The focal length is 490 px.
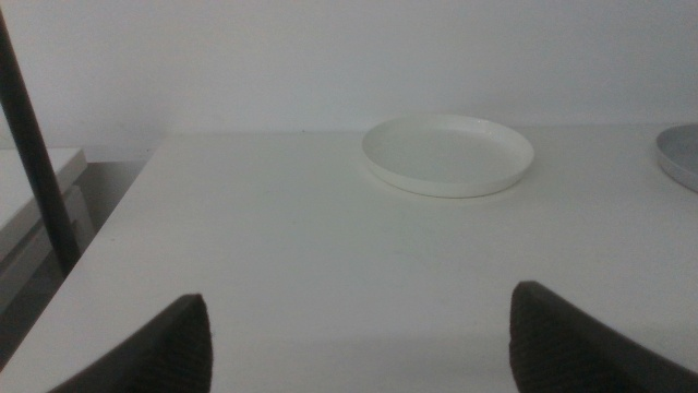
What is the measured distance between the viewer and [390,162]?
0.549m

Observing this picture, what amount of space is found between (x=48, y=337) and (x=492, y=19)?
53.2 centimetres

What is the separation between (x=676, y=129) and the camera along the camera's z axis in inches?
23.34

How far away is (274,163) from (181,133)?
0.160 m

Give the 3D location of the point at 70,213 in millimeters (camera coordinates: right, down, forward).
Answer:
(-352, 18, 615)

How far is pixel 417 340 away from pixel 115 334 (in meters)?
0.203

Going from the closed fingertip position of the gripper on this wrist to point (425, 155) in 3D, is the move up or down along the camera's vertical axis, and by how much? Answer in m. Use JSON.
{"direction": "up", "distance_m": 0.078}

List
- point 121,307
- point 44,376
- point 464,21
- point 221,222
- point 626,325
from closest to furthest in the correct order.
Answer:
1. point 44,376
2. point 626,325
3. point 121,307
4. point 221,222
5. point 464,21

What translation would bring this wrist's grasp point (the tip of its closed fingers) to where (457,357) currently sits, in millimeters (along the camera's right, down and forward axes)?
(61, 71, 191)

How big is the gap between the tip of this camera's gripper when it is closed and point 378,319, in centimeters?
23.0

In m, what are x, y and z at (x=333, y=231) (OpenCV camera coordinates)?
(-0.019, 0.029, 0.438)

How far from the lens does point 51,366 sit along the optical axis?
31.2 cm

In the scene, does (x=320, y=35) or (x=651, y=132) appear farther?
(x=651, y=132)

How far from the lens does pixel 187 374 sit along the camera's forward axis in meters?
0.102

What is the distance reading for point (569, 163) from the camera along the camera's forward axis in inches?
21.70

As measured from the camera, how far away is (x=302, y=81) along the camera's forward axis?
1.992ft

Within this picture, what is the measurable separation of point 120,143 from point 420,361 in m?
0.514

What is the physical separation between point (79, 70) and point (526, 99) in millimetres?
548

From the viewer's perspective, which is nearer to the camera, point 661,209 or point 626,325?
point 626,325

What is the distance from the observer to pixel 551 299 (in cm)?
10.4

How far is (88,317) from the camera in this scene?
0.350m

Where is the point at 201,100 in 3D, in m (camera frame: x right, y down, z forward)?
(-0.191, -0.123, 0.618)

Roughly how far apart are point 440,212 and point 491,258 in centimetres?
7.9

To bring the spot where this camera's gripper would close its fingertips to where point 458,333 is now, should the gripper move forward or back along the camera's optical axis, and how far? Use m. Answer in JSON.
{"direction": "forward", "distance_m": 0.209}

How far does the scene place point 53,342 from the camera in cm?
32.9

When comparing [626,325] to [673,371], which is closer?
[673,371]

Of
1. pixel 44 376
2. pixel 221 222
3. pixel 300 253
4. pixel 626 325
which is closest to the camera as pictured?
pixel 44 376
